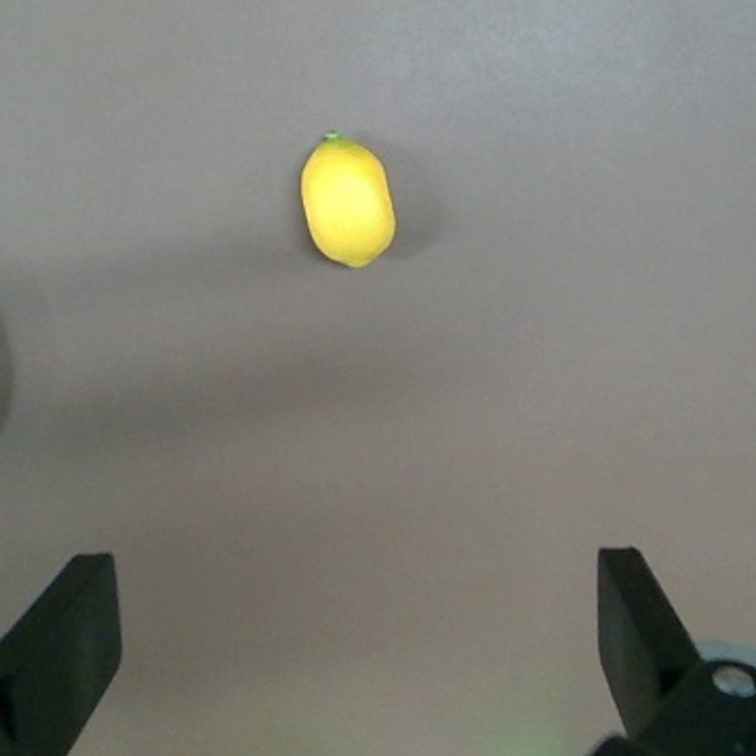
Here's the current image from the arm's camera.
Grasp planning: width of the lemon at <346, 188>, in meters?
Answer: ~0.057 meters
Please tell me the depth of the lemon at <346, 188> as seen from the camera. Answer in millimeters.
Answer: ~537 millimeters
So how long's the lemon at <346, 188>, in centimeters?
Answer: ~9.2 centimeters
